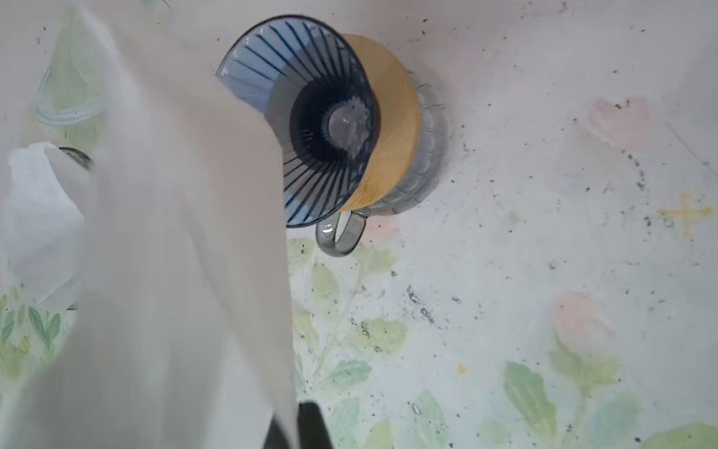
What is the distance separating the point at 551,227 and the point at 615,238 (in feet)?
0.120

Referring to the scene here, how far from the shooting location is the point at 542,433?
336 mm

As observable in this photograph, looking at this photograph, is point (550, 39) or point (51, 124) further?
point (51, 124)

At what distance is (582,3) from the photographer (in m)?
0.297

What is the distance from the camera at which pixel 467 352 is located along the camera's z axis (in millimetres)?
346

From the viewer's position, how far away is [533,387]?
334 millimetres

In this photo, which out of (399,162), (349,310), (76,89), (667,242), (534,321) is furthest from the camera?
(76,89)

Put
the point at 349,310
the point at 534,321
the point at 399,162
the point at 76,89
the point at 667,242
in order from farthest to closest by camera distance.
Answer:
1. the point at 76,89
2. the point at 349,310
3. the point at 534,321
4. the point at 667,242
5. the point at 399,162

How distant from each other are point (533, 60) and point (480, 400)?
23.8cm

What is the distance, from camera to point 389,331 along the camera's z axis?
0.365 metres

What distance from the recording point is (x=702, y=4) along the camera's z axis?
0.278 meters

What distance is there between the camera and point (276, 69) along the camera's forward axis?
0.224m

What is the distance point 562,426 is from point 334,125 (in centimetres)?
25.4

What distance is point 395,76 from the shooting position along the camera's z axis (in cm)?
23.5

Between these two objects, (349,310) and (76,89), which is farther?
(76,89)

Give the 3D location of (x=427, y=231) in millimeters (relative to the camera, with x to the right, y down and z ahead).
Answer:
(51, 4, 346)

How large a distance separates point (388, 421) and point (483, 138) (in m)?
0.230

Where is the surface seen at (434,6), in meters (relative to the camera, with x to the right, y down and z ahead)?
(0.057, -0.160, 0.327)

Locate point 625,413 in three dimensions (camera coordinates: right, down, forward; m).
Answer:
(0.172, 0.114, 0.317)

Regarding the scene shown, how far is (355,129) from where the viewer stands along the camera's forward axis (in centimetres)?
26.2

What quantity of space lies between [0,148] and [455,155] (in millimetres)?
648

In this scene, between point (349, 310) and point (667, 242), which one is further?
point (349, 310)

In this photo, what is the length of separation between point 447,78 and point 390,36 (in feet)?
0.189
